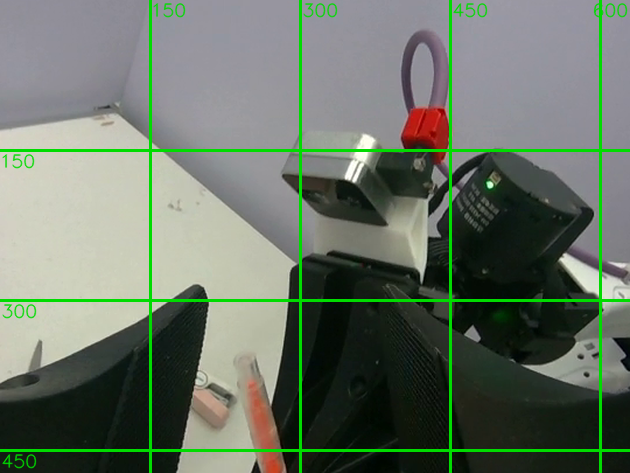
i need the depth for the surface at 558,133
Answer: Approximately 615 mm
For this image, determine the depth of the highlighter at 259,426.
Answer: Approximately 166 mm
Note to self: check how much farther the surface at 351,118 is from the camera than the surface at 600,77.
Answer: Approximately 160 mm
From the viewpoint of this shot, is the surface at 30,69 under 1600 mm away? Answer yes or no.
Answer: Yes
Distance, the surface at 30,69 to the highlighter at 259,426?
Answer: Approximately 778 mm
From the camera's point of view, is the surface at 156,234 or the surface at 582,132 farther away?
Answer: The surface at 156,234
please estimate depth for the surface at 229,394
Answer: Approximately 533 mm
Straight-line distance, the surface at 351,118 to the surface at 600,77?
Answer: Approximately 342 mm
